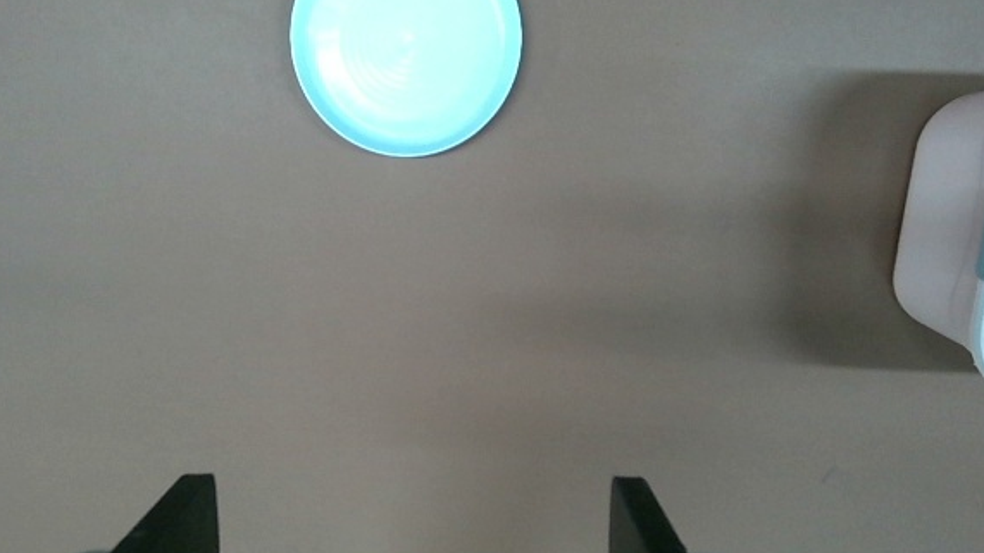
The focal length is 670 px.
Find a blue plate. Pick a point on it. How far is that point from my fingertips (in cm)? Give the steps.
Where the fingertips would meet: pixel (413, 514), depth ≈ 16.4 cm
Blue plate: pixel (405, 35), depth ≈ 54.6 cm
Ahead = object depth - fingertip depth = 54.6 - 16.4 = 38.2 cm
Right of the fingertips ≈ -3.0 cm
Down from the fingertips ≈ -24.8 cm
Total distance = √(ahead² + right² + down²) = √(38.2² + (-3.0)² + (-24.8)²) = 45.6 cm
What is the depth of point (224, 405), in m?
0.618
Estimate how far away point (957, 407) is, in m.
0.610
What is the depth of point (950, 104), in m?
0.535
